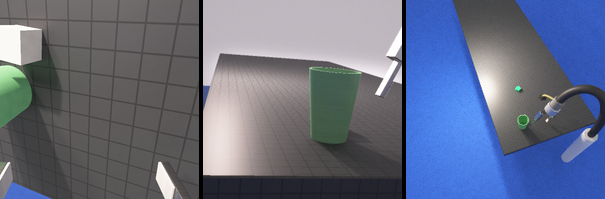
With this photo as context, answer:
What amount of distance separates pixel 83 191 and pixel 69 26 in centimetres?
17.7

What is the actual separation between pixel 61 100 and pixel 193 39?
123 millimetres

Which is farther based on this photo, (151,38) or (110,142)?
(110,142)

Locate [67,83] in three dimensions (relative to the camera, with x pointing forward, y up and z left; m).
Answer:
(0.181, 0.015, 0.030)

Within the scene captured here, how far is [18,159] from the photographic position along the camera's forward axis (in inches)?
9.77

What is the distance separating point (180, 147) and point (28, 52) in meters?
0.149

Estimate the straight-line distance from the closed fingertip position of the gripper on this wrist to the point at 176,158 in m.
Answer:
0.078

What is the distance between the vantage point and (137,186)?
19.2cm

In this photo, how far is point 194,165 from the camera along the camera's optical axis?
163mm

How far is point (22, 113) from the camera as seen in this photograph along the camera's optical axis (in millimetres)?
216

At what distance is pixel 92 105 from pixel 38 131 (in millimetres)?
79

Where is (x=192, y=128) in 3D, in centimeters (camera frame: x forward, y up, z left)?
(15.3, -2.2, -7.2)

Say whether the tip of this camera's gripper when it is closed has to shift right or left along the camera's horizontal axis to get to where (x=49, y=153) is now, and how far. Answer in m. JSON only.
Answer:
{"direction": "left", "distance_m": 0.047}

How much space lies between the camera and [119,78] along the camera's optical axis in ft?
0.528

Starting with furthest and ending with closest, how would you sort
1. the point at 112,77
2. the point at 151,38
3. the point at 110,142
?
the point at 110,142
the point at 112,77
the point at 151,38

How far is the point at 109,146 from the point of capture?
0.188m

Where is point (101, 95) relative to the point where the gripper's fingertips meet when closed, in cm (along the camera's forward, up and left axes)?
(2.5, 5.7, -1.2)

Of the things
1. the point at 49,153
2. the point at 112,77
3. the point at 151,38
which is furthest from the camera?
the point at 49,153

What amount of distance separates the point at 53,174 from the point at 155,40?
186mm

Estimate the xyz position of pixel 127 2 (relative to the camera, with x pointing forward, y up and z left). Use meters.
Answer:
(0.139, 0.069, -0.020)

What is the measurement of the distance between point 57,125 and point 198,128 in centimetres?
13.0

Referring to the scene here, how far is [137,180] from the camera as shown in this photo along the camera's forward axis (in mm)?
189

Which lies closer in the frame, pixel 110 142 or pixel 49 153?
pixel 110 142

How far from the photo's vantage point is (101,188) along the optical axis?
211 millimetres

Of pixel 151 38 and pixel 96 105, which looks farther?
pixel 96 105

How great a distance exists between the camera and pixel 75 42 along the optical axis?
16.4 centimetres
